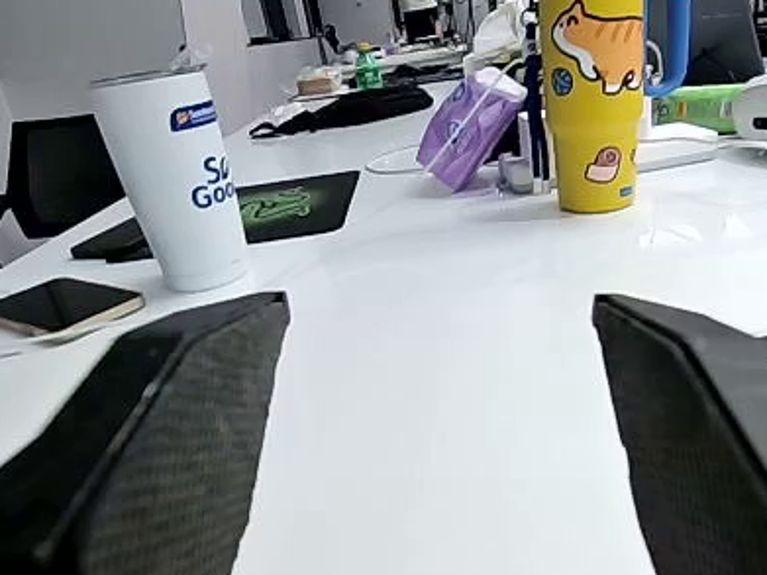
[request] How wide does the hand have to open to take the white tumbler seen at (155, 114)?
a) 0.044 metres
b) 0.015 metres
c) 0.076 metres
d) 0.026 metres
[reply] c)
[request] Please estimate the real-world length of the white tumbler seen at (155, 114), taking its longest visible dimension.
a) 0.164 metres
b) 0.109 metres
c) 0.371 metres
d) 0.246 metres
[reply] a)
